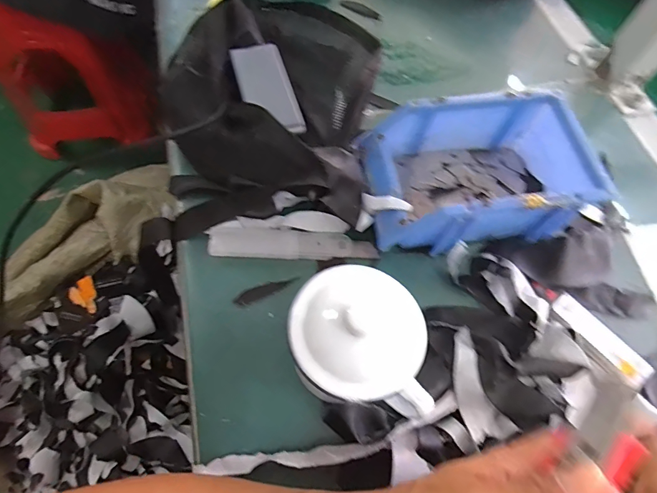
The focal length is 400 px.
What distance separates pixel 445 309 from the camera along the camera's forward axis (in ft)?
1.162

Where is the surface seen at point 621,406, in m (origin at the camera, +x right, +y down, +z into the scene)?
(0.216, 0.119, 0.319)

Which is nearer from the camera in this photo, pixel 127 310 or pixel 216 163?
pixel 216 163

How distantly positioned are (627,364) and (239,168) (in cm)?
35.5

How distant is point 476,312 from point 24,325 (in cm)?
81.9

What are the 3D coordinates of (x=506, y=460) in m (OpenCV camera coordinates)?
(0.096, 0.116, 0.227)

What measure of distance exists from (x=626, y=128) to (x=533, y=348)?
1.000 ft

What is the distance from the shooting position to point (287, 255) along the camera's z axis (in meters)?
0.359

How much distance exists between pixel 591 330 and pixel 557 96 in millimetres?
207

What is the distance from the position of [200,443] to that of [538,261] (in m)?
0.317

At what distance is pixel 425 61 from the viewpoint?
0.506m

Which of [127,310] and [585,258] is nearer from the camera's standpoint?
[585,258]

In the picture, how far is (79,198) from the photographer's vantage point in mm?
722

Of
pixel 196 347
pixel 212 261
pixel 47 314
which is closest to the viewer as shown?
pixel 196 347

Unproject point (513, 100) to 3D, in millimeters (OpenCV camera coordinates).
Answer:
(166, -132, 378)

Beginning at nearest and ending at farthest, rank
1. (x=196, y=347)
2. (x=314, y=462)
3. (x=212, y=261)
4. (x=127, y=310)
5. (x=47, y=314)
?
(x=314, y=462), (x=196, y=347), (x=212, y=261), (x=127, y=310), (x=47, y=314)

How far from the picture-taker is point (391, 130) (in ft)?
1.231

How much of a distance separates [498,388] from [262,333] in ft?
0.598

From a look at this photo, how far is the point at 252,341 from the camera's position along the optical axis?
0.327 m

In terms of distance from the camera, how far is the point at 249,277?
1.147 feet

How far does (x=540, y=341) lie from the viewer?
336 mm

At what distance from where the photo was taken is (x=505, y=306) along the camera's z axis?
34.9 cm
